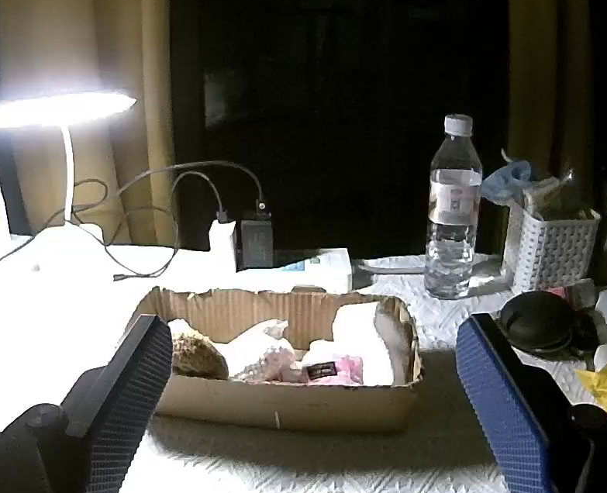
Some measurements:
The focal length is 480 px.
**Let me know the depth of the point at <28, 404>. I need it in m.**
0.396 m.

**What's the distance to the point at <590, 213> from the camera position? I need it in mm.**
528 mm.

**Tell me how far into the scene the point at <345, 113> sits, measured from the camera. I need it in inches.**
36.4 in.

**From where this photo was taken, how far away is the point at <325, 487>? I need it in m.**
0.344 m.

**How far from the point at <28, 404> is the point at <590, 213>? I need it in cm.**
67.4 cm.

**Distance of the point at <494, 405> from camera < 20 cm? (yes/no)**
Yes.

